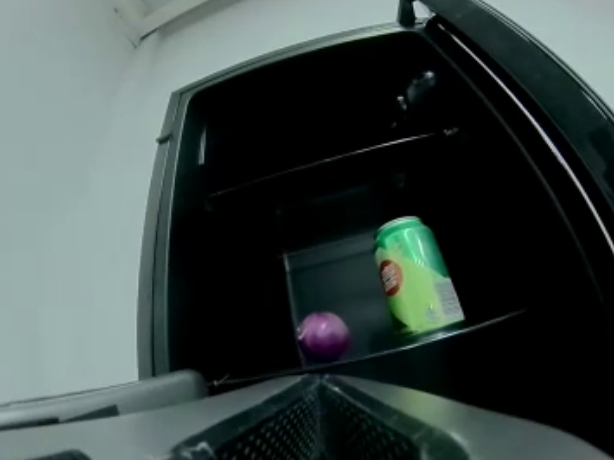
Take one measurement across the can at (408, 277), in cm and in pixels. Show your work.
Actual size: about 5.9 cm
Endpoints: (383, 287), (443, 265)
Apparent size = sqrt((443 - 383)^2 + (287 - 265)^2) = 64 px
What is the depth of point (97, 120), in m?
0.951
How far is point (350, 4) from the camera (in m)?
0.993
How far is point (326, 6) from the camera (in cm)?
102.8
